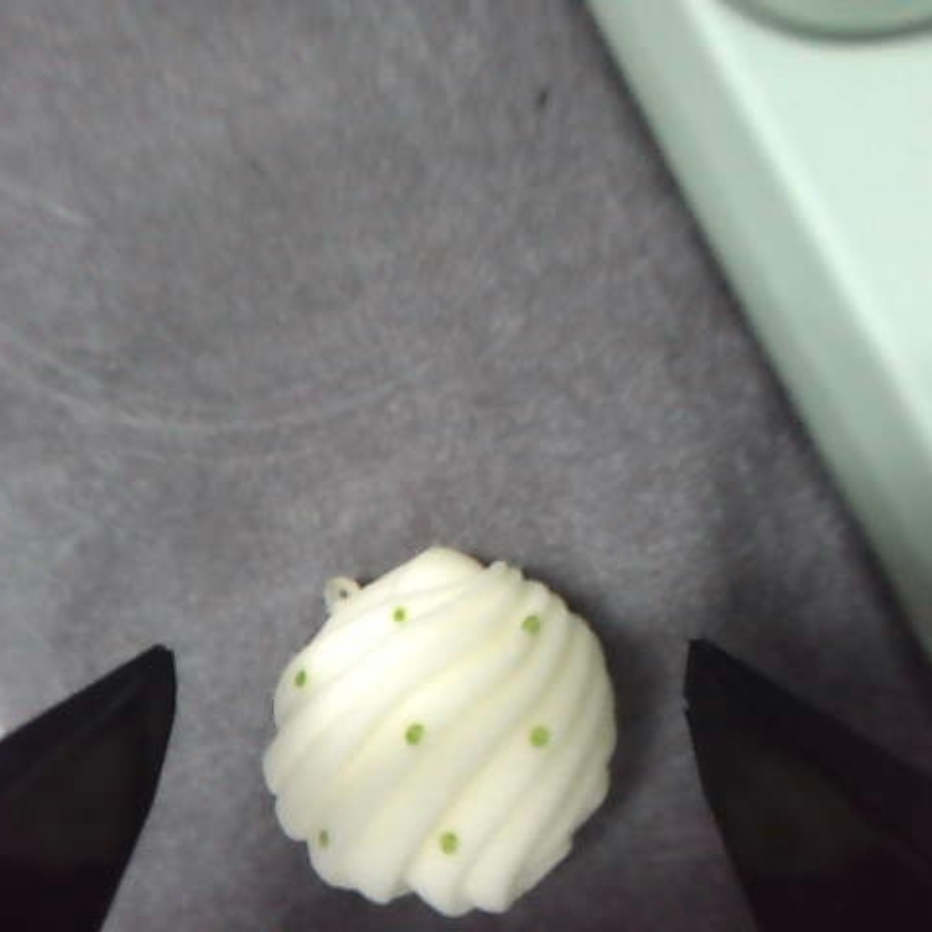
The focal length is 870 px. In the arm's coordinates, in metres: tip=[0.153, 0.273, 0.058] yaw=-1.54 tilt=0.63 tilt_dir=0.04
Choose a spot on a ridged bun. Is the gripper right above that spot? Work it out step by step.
Ridged bun: at (445, 729)
Going straight down, the gripper lands at: (437, 674)
Error right in the image ≈ 0.002 m
Error up in the image ≈ -0.008 m
Image right, in the arm's axes = (cos(yaw), sin(yaw)) = (cos(-1.54), sin(-1.54)) = (0.031, -1.000)
Image up, in the arm's axes = (-sin(yaw), cos(yaw)) = (1.000, 0.031)
Move = error right * image right + error up * image up = 0.002 * (0.031, -1.000) + (-0.008) * (1.000, 0.031) = (-0.008, -0.002) m
Target = tip + move = (0.153, 0.273) + (-0.008, -0.002) = (0.145, 0.271) m
Distance to move = sqrt((-0.008)^2 + (-0.002)^2) = 0.008 m
Lined up (within 0.02 m)? 0.008 < 0.02, so yes
